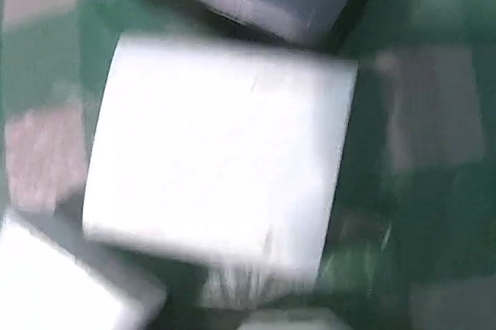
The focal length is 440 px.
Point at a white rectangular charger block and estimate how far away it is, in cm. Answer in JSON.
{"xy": [215, 156], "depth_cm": 9.0}
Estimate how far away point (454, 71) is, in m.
0.12
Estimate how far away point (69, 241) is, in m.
0.10
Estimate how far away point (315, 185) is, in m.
0.09
